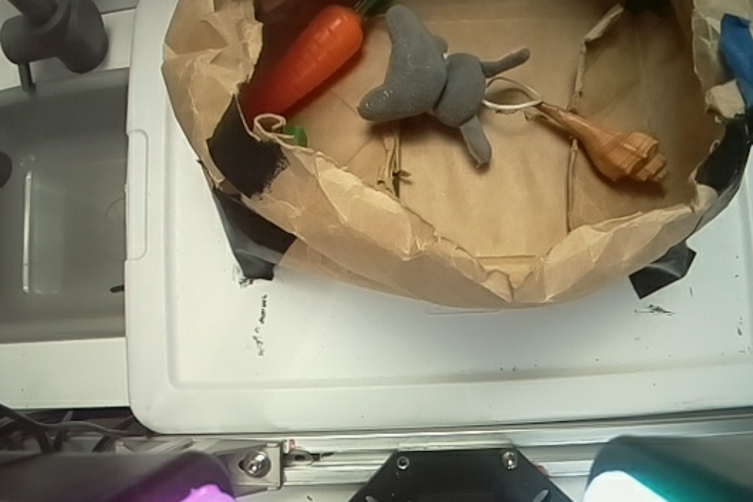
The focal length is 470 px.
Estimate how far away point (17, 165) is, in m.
0.295
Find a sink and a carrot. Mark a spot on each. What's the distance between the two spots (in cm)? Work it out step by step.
Sink: pixel (43, 238), depth ~ 29.2 cm
Carrot: pixel (307, 54), depth ~ 26.5 cm
Difference in the image plane ~ 20.6 cm
Depth difference = 29.2 - 26.5 = 2.7 cm
Total distance = sqrt(difference in the image plane**2 + depth difference**2) = sqrt(20.6**2 + 2.7**2) = 20.8 cm
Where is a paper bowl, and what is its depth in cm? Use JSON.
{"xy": [434, 243], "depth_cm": 15.5}
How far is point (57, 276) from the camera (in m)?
0.289
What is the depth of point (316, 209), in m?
0.165
